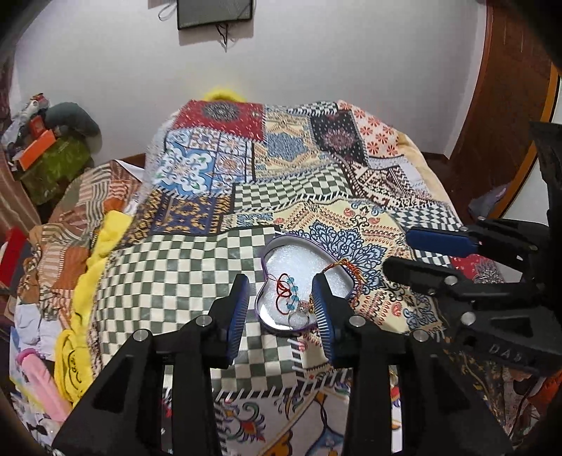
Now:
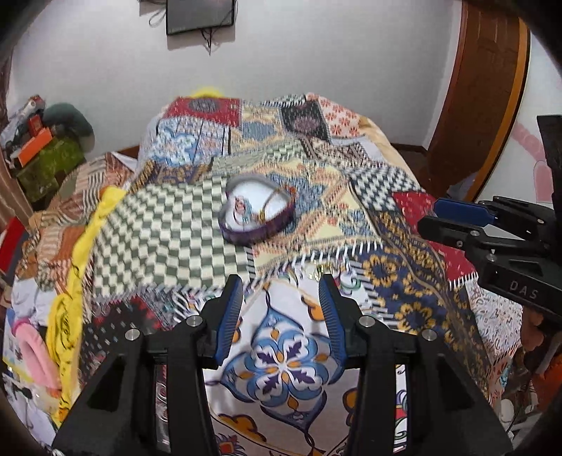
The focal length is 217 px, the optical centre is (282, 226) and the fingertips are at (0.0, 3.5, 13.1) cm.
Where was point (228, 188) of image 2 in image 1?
[264, 254]
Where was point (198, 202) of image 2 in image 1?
[223, 269]
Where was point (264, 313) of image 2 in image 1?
[319, 431]
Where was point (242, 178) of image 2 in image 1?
[283, 239]
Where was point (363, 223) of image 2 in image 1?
[425, 305]
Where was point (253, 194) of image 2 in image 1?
[299, 268]
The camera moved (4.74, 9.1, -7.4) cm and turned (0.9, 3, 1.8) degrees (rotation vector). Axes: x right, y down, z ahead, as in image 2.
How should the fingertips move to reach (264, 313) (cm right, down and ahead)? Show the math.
In image 1: (319, 431)
Lens distortion: too large to triangulate
Depth by eye ≈ 18.9 cm
Right of the camera ≈ -1.6 cm
Down from the camera ≈ 8.1 cm
Offset = (right, down, depth) − fingertips = (-1.6, 8.1, 18.9) − (0.0, 3.5, 13.1) = (-1.6, 4.6, 5.8) cm
If I closed now, would that point be between the fingertips? no
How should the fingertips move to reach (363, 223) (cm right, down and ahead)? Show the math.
In image 1: (425, 305)
Lens distortion: too large to triangulate
Depth by eye ≈ 27.9 cm
Right of the camera ≈ 11.0 cm
Down from the camera ≈ -0.3 cm
Offset = (right, down, depth) − fingertips = (11.0, -0.3, 27.9) − (0.0, 3.5, 13.1) = (11.0, -3.8, 14.8) cm
If I closed now, would that point be between the fingertips? no
